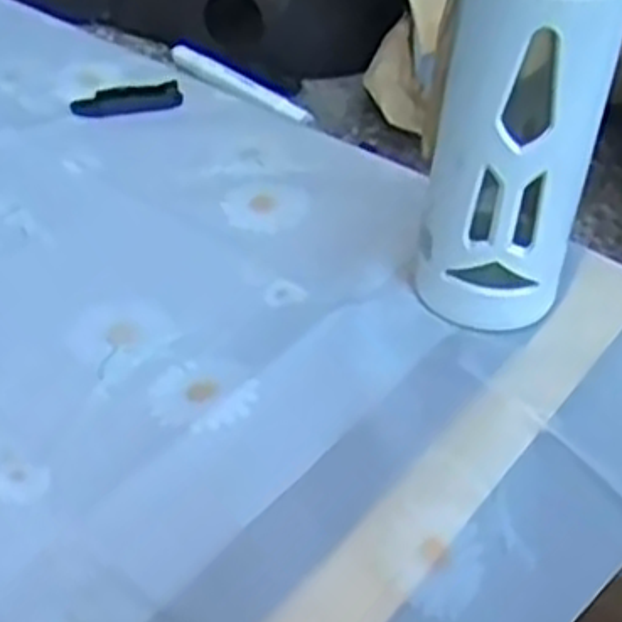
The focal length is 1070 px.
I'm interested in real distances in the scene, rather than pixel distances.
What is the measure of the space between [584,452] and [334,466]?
11.3cm

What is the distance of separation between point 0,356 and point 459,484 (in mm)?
213

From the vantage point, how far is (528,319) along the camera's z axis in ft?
1.683

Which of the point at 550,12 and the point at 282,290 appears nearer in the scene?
the point at 550,12

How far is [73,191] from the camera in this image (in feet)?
1.919

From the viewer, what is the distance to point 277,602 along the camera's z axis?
383mm

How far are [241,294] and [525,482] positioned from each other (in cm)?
17.0

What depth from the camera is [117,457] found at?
43.8cm

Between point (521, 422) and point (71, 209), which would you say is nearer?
point (521, 422)

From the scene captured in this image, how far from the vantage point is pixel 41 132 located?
2.043 ft

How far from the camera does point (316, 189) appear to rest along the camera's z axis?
0.601 metres

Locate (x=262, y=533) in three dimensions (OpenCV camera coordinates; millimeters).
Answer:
(-19, 85, 404)

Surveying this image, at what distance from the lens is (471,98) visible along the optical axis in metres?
0.460

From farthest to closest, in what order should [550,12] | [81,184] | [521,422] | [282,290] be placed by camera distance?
[81,184] > [282,290] > [521,422] > [550,12]

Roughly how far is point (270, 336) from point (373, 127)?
1.245ft

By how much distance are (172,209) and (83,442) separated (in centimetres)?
17.1

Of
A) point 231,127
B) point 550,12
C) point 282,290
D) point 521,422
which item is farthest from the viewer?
point 231,127

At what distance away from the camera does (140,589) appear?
0.385 m

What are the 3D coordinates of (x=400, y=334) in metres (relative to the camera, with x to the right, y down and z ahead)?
(0.042, 0.011, 0.497)

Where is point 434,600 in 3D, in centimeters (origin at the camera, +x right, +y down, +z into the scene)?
(4.7, 11.1, 39.9)

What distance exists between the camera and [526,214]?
18.65 inches

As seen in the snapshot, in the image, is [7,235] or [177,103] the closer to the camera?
[7,235]

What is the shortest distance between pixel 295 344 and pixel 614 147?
44.0 centimetres
